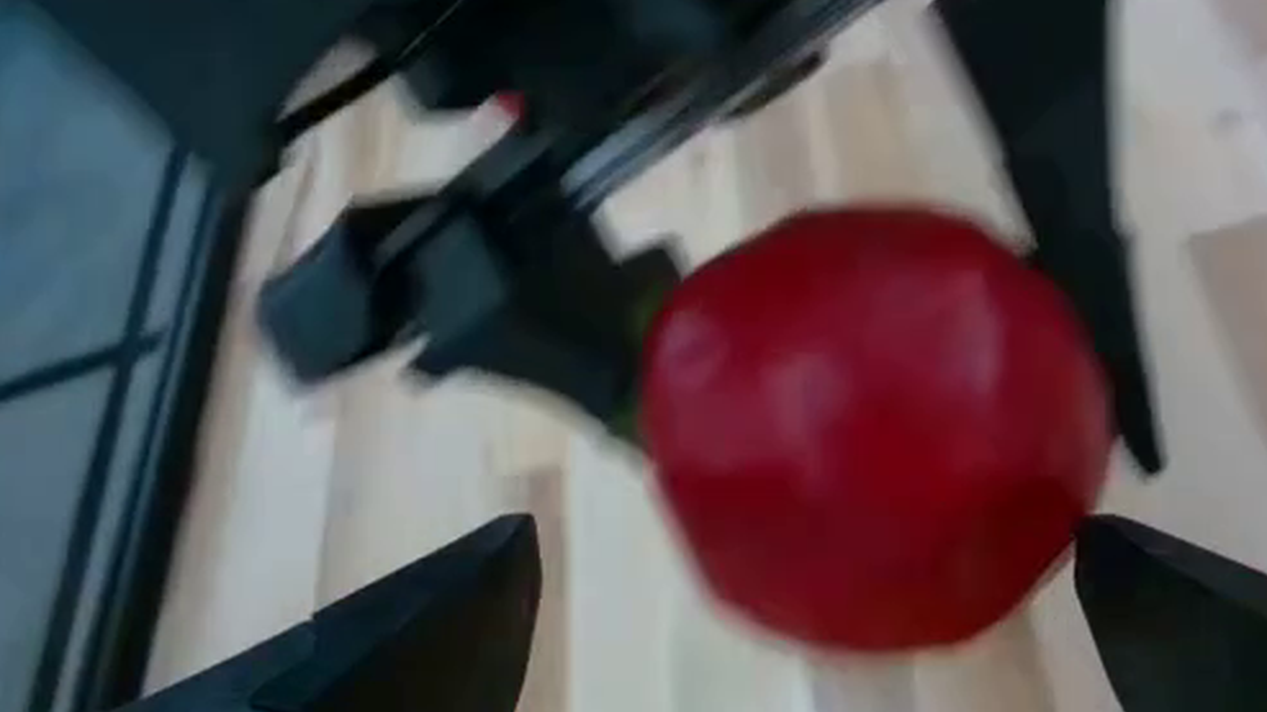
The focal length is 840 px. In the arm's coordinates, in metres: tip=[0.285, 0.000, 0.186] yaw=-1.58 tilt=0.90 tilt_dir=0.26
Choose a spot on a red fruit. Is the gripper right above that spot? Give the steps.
Red fruit: at (875, 394)
Where the gripper would land: (842, 600)
Error right in the image ≈ 0.012 m
Error up in the image ≈ 0.018 m
Image right, in the arm's axes = (cos(yaw), sin(yaw)) = (cos(-1.58), sin(-1.58)) = (-0.009, -1.000)
Image up, in the arm's axes = (-sin(yaw), cos(yaw)) = (1.000, -0.009)
Move = error right · image right + error up · image up = 0.012 · (-0.009, -1.000) + 0.018 · (1.000, -0.009) = (0.018, -0.012) m
Goal = tip + move = (0.285, 0.000) + (0.018, -0.012) = (0.303, -0.012) m
Distance to move = √(0.018² + (-0.012)²) = 0.022 m
Lined up (within 0.02 m)? 0.022 ≥ 0.02, so no
